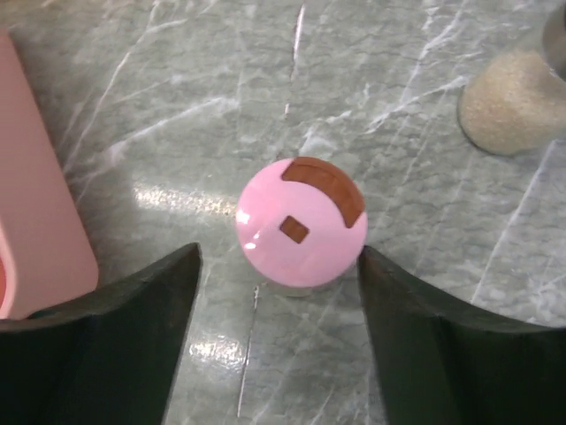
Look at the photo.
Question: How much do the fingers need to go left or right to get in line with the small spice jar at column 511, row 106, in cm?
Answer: right: 12.8 centimeters

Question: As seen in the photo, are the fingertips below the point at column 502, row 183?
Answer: yes

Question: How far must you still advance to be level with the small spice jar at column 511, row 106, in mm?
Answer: roughly 86 millimeters

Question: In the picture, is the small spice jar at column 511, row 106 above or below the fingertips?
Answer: above

